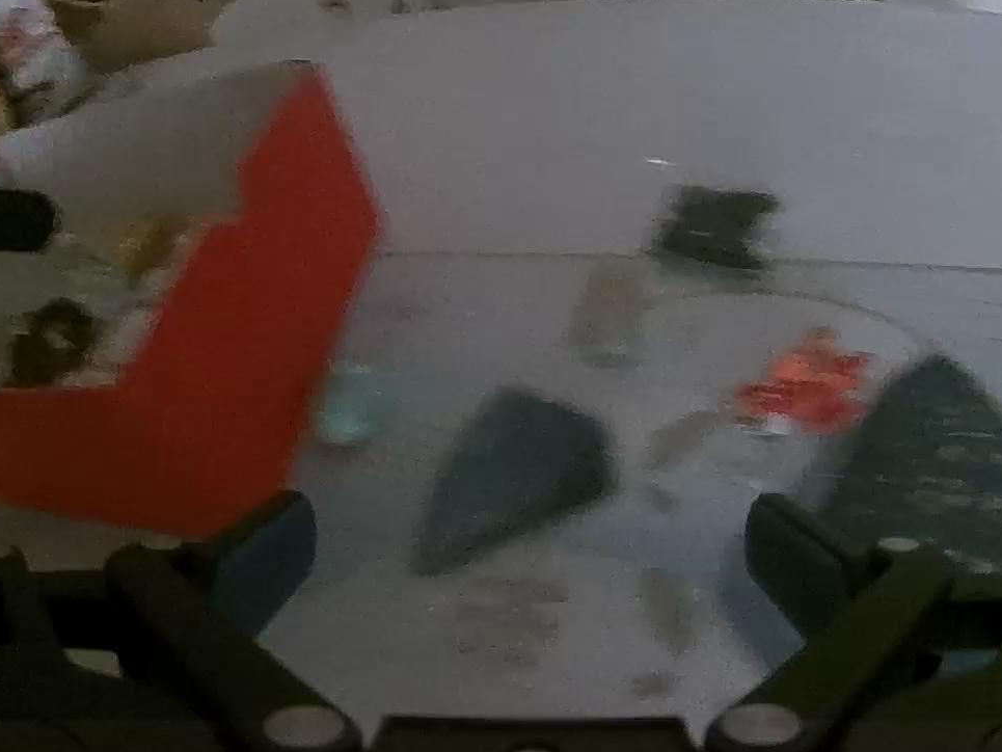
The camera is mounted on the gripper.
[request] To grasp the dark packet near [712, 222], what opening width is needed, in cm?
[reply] I'd put it at 4.7 centimeters.
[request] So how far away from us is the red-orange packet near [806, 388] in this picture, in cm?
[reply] 28.5 centimeters, roughly.
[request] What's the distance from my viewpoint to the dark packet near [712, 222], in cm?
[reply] That's 35.3 centimeters.
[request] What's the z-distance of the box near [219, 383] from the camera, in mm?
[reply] That's 276 millimeters.
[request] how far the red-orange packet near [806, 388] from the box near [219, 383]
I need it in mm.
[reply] My estimate is 224 millimeters.
